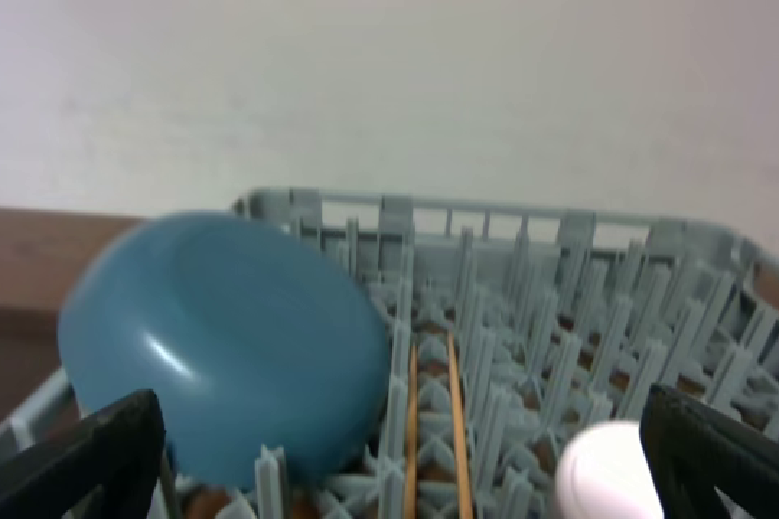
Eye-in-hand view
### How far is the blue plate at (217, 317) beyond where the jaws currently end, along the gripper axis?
13.0 centimeters

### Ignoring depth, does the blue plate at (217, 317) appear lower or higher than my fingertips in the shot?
Higher

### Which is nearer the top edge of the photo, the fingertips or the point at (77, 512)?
The fingertips

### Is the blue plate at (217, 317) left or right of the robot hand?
Left

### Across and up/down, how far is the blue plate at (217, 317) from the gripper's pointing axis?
Left: 9.5 centimeters; down: 5.5 centimeters

